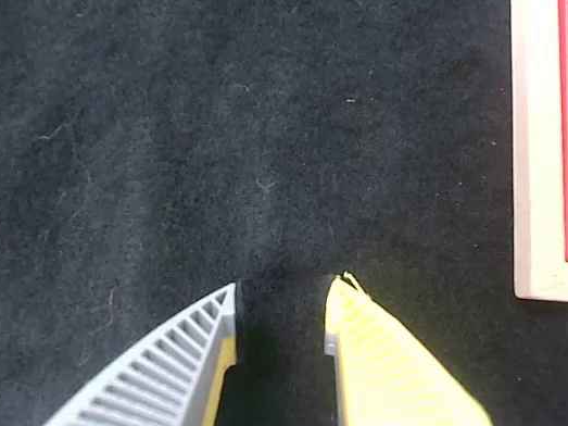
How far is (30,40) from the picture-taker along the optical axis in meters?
0.140

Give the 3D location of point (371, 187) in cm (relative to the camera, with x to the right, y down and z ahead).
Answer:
(2.5, -0.7, 14.3)

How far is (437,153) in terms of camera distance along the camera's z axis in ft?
0.479

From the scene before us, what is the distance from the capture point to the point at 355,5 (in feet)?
0.491

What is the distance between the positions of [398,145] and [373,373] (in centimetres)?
7.3

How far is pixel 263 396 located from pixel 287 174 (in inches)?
2.41

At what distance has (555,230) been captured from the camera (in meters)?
0.141

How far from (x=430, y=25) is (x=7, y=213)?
0.133 m

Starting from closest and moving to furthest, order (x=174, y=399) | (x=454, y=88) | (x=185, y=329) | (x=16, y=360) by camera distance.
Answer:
(x=174, y=399)
(x=185, y=329)
(x=16, y=360)
(x=454, y=88)

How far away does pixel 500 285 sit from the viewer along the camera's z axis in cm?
14.3

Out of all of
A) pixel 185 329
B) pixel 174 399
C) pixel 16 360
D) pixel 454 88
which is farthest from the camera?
pixel 454 88

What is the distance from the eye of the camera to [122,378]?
0.091 metres

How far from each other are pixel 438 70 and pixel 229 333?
0.321 ft

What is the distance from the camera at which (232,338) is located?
0.374 ft

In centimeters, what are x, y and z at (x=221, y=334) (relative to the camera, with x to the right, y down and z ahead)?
(-1.4, 2.7, 10.9)

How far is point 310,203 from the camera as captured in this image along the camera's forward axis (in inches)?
5.56

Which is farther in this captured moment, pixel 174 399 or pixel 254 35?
pixel 254 35

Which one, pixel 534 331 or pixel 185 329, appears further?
pixel 534 331

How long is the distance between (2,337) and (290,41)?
0.375 feet

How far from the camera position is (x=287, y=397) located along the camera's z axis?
134 millimetres

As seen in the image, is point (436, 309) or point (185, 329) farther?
point (436, 309)

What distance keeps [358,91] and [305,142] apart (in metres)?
0.022

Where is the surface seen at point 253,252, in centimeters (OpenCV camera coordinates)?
(-0.9, 1.1, 13.8)
